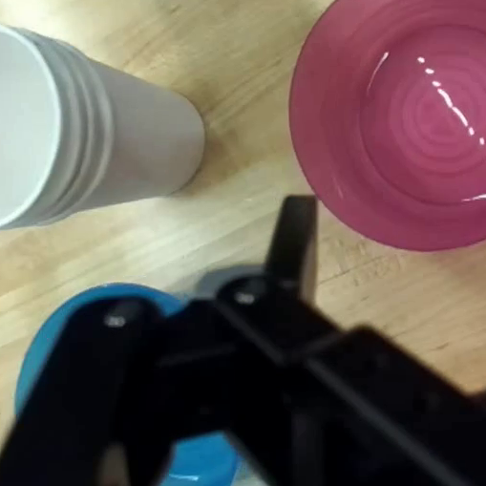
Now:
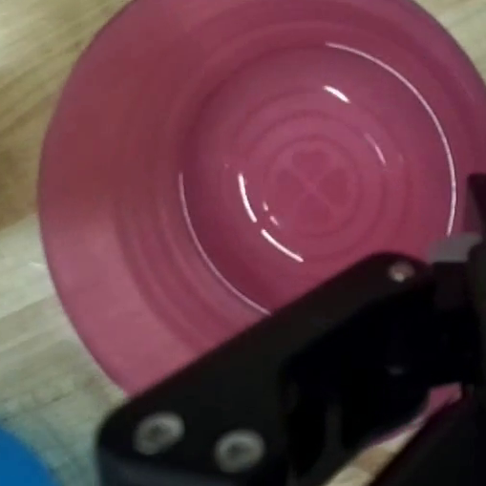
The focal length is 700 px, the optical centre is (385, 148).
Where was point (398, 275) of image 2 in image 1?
on the gripper
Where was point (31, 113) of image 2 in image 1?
[249, 104]
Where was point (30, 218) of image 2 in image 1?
[243, 170]
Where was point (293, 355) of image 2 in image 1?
on the gripper
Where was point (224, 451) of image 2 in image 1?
on the gripper
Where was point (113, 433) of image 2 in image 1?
on the gripper
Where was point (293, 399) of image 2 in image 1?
on the gripper
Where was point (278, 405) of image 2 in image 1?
on the gripper
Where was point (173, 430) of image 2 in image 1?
on the gripper
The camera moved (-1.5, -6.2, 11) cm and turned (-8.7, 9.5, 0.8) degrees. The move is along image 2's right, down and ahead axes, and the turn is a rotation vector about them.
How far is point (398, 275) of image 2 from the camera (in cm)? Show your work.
Match in image 1: it moves with the camera, so can't triangulate
Depth by eye ≈ 11.7 cm
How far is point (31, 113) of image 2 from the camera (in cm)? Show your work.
Match in image 1: (249, 104)
Lens distortion: small
Corrected for the turn = (249, 104) rotated by (8.7, -9.5, -0.8) degrees = (117, -7)
Shift in y = -7 - 113 = -120 px
Pixels from centre = -7 - 148 = -155 px
Depth = (focal length × move down - pixels from centre × move ahead) / shift = (700 × (-6.2) - (-155) × 11) / (-120) = (-4340 - (-1705)) / (-120) = -2635 / (-120) = 22.0 cm
